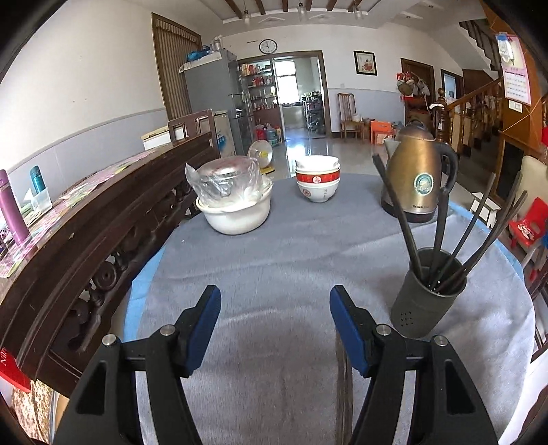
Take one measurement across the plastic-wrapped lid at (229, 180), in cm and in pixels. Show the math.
Actual size ~ 14.6 cm
Opposite edges: (192, 187), (260, 176)
Apparent size = sqrt((260 - 192)**2 + (187 - 176)**2) = 69 px
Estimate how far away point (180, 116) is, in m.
2.166
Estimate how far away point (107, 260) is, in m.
0.343
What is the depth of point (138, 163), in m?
0.486
